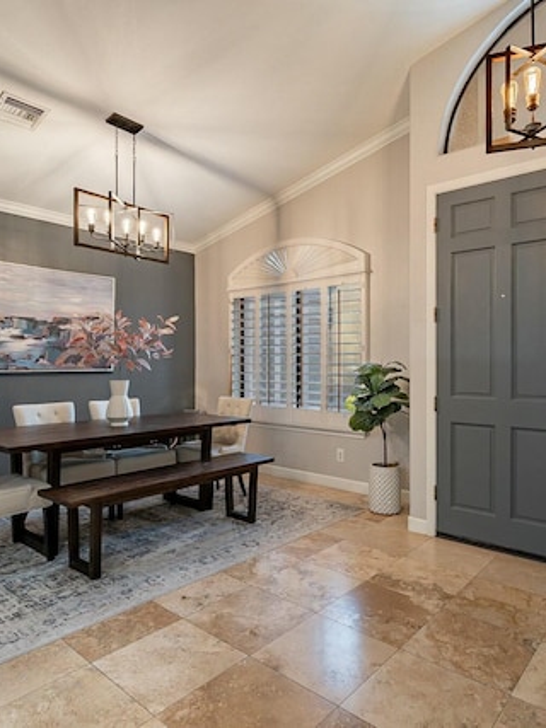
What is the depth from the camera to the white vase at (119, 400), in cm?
380.9
